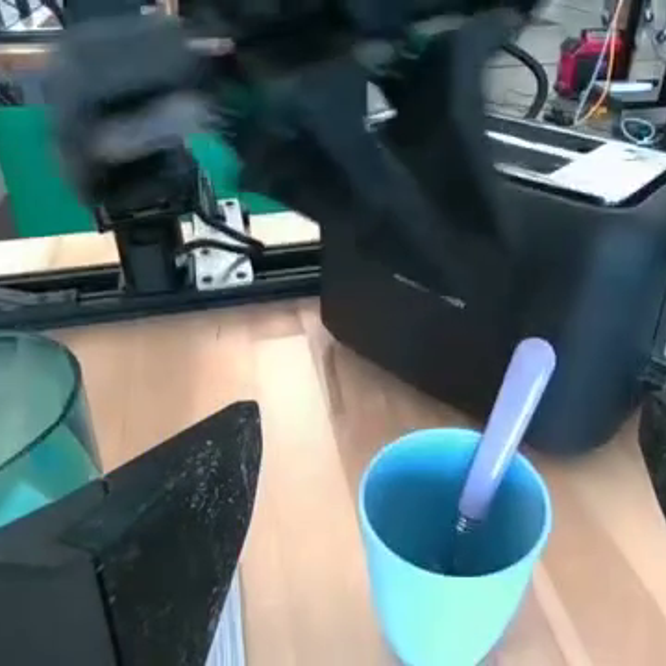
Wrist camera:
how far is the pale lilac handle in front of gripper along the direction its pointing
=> 13.8 cm from the fingertips.
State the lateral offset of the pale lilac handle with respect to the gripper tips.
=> It comes to 4.3 cm to the right.
